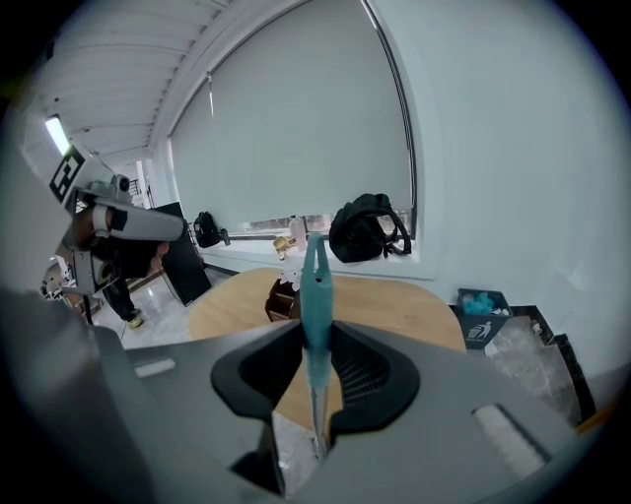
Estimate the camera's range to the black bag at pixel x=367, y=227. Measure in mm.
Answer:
The camera is 716mm from the black bag at pixel x=367, y=227.
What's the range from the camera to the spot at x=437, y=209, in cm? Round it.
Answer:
Somewhere near 54cm.
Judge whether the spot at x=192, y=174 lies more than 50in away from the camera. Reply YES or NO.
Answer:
YES.
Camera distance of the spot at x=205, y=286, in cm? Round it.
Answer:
Somewhere near 149cm.
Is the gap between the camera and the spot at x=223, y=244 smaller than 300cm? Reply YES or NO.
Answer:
YES.
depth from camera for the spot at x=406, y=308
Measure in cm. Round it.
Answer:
39cm or so.
